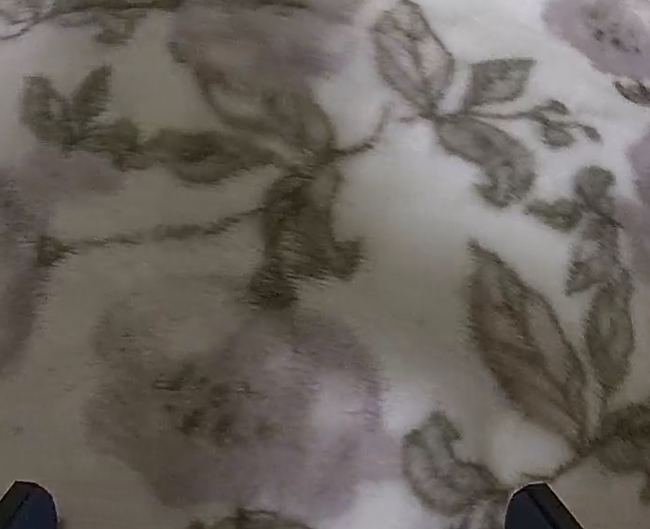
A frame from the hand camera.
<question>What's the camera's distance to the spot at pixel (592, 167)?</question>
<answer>roughly 16.1 centimeters</answer>
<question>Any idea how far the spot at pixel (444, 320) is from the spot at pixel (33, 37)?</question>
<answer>roughly 15.6 centimeters</answer>
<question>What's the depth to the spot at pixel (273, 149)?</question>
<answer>roughly 15.0 centimeters</answer>
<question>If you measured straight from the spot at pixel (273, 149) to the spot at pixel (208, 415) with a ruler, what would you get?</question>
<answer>roughly 7.2 centimeters</answer>
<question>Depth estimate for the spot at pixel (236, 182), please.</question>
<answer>roughly 14.6 centimeters</answer>
